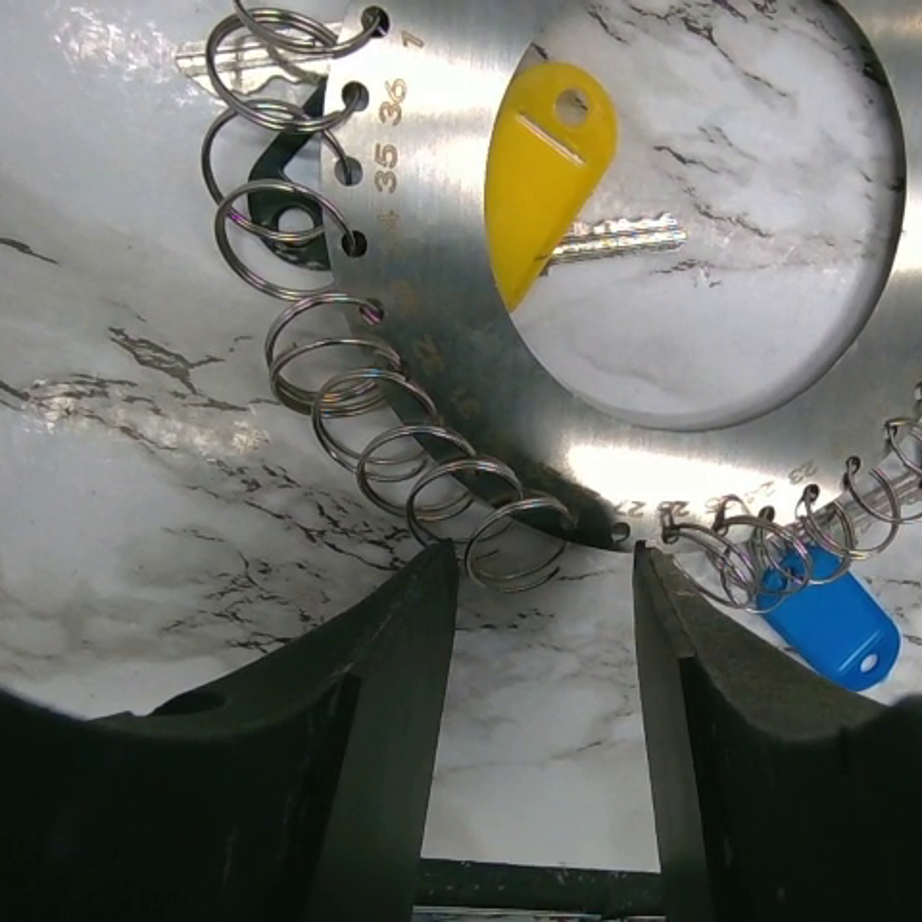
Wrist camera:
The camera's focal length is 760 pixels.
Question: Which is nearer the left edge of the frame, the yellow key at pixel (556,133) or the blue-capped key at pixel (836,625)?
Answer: the yellow key

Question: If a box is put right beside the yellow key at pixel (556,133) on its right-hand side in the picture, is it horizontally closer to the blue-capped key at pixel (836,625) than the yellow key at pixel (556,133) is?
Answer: yes

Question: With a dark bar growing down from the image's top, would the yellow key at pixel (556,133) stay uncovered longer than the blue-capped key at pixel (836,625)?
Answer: no

